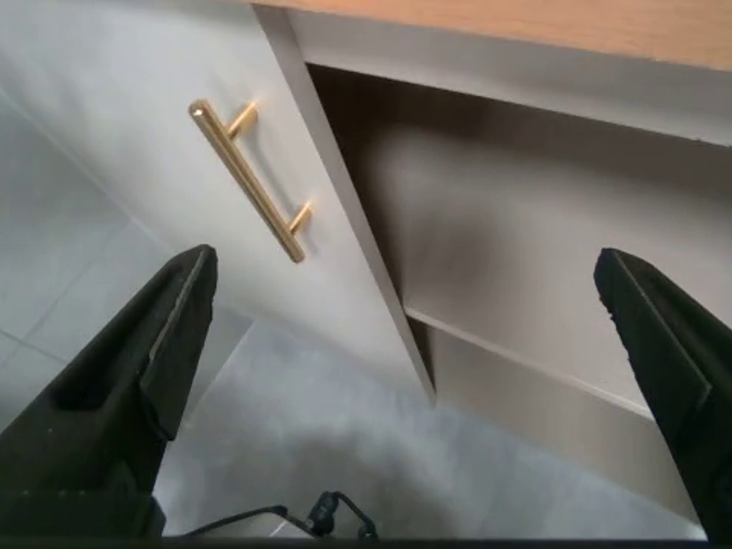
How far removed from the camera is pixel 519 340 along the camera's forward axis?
1.549 ft

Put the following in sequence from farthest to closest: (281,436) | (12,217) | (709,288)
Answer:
1. (281,436)
2. (12,217)
3. (709,288)

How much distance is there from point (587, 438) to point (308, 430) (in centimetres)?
48.5

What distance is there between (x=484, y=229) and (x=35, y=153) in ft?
1.80

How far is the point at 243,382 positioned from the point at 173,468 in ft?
0.74

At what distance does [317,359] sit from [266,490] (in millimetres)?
257

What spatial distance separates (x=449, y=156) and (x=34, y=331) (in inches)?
25.10

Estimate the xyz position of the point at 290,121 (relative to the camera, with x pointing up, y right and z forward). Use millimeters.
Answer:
(91, -45, 298)

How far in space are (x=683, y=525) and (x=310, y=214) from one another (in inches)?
27.81

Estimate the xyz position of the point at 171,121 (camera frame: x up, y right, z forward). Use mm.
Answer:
(120, -152, 393)

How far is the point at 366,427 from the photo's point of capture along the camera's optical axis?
89.4 cm

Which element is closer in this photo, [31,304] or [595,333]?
[595,333]

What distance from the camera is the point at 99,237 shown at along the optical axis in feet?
2.44

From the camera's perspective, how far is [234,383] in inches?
40.33

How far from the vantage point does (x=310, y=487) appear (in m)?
0.89

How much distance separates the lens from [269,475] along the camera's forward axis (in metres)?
0.94

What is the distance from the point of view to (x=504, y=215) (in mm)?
523

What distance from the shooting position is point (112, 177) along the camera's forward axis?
65.4cm

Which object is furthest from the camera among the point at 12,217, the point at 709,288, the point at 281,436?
the point at 281,436

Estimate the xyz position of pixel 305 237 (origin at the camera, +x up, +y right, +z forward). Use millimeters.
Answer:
(33, -53, 444)

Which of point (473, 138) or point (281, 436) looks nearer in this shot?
point (473, 138)

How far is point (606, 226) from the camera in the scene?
484 mm
